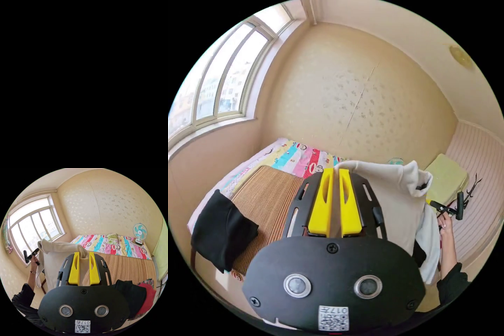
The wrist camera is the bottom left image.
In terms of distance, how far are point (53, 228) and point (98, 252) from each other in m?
1.987

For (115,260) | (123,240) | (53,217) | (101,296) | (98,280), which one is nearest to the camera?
(101,296)

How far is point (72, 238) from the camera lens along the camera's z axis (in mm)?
2221

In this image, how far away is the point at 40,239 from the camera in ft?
4.256

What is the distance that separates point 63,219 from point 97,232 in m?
1.507

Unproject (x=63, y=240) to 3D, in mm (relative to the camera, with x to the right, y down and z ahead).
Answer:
(-873, -550, 1881)

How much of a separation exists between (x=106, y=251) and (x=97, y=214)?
1.090 meters

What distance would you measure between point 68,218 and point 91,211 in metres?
0.981

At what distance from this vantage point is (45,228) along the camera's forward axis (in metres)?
1.375

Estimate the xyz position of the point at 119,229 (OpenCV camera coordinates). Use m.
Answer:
(0.979, -0.680, 1.084)

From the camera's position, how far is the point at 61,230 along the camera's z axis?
1.859 metres

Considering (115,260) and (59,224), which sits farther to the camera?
(59,224)

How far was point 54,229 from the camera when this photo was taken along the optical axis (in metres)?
1.686

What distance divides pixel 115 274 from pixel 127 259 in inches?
14.51

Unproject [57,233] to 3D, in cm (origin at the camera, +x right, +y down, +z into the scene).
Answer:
(-116.3, -86.6, 187.0)

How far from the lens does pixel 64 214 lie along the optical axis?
5.120ft

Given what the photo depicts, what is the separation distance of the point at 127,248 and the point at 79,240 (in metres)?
1.392

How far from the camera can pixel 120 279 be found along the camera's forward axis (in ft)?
1.564

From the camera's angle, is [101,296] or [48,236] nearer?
[101,296]

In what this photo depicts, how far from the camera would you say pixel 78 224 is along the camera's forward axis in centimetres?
164.7

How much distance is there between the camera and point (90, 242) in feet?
4.419

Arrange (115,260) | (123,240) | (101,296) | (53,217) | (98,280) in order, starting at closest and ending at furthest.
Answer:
1. (101,296)
2. (98,280)
3. (115,260)
4. (123,240)
5. (53,217)
